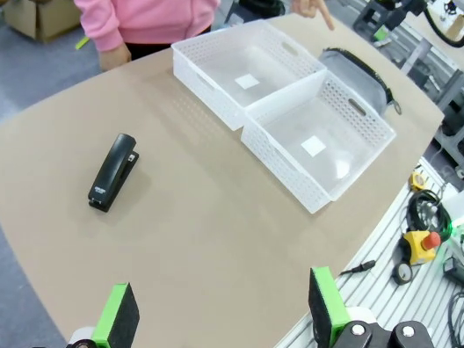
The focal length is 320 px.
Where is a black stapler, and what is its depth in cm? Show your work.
Pixel: (120, 159)
Opposite edges: (94, 206), (133, 138)
Size in pixels = √((133 - 94)² + (206 - 138)²) = 78 px
Real size ≈ 12.1 cm
Distance from the camera = focal length · real size / size in pixels = 320 · 12.1 / 78 = 49.6 cm
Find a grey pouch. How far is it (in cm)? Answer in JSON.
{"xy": [357, 75], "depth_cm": 67.2}
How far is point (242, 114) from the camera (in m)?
0.54
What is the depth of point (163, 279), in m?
0.44
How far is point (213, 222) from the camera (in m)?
0.50
